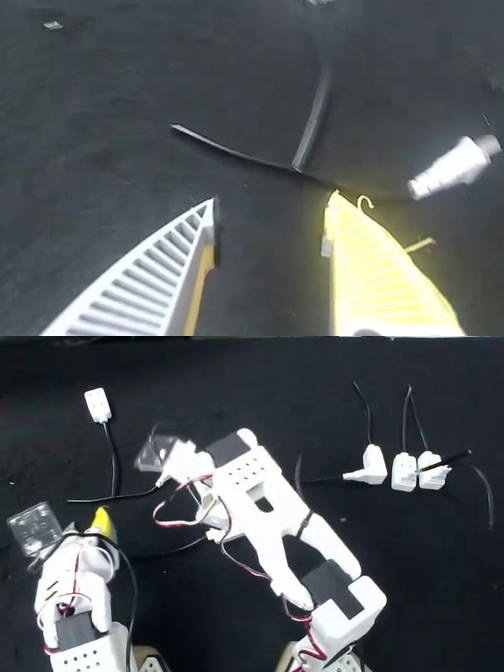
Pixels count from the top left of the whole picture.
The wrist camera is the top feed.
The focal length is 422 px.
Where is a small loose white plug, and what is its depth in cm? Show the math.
Pixel: (450, 166)
Edges: (443, 155), (467, 183)
Size in the image = sqrt((467 - 443)^2 + (183 - 155)^2) = 37 px
Physical size: about 2.0 cm
Depth = focal length * physical size / size in the image = 422 * 2.0 / 37 = 22.8 cm
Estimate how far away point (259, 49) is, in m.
0.256
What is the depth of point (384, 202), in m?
0.218
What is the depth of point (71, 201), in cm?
18.7
